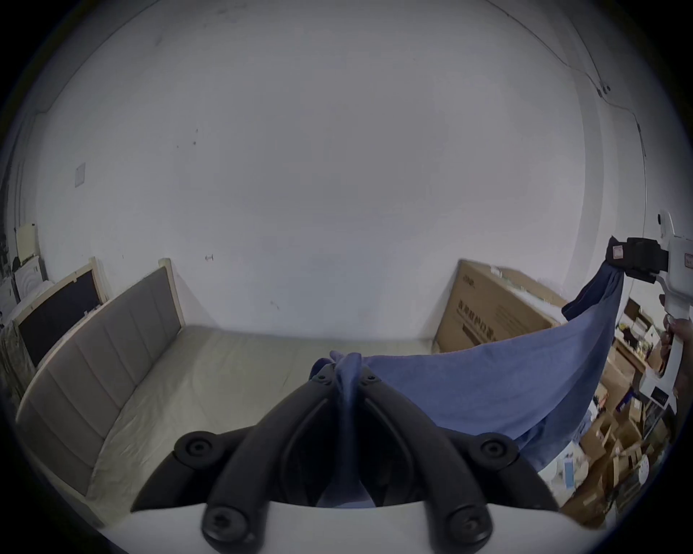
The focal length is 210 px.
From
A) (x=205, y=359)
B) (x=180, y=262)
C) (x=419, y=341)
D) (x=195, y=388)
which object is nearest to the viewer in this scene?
(x=195, y=388)

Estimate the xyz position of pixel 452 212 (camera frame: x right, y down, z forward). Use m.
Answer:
(0.514, -0.317, 0.885)

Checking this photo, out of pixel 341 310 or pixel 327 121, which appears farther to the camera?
pixel 341 310

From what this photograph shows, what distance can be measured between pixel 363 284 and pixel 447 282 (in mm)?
464

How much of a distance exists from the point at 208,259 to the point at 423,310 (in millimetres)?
1164

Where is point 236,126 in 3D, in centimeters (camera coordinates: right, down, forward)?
(-48.3, -66.3, 65.2)

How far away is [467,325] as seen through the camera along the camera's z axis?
0.84m

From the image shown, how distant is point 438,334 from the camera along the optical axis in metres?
1.09

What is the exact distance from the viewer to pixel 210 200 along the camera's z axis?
0.77 metres

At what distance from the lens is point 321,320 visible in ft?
3.42

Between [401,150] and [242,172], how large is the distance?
2.288 feet

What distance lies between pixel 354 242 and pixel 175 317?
3.515 feet

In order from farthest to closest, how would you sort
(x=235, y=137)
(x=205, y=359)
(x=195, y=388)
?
(x=205, y=359)
(x=235, y=137)
(x=195, y=388)

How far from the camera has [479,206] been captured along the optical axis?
878 millimetres

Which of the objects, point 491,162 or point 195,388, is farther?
point 491,162

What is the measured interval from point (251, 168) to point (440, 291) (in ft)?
3.64

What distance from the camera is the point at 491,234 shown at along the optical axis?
93.8cm

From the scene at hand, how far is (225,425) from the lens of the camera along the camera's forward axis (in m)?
0.51

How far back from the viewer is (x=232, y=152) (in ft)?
2.29

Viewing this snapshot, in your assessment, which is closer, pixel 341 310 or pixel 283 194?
pixel 283 194

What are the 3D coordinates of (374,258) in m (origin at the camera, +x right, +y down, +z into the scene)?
(0.128, -0.091, 0.944)

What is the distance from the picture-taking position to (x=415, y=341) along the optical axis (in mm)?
1111

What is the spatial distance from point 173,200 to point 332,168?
80.5cm
